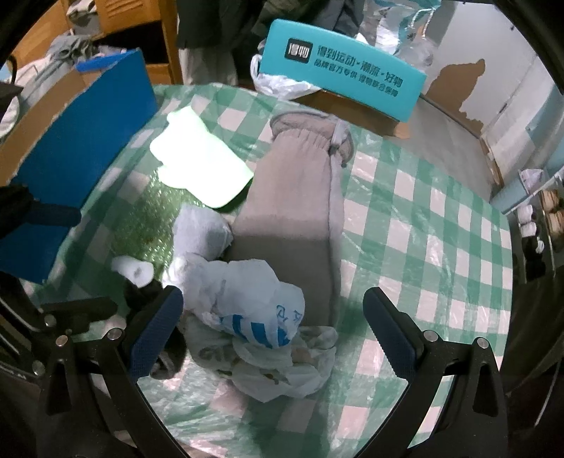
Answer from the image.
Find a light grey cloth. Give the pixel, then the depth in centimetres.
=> x=200, y=229, 15.5 centimeters
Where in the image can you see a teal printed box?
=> x=345, y=77
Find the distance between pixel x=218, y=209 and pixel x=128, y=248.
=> 9.5 centimeters.
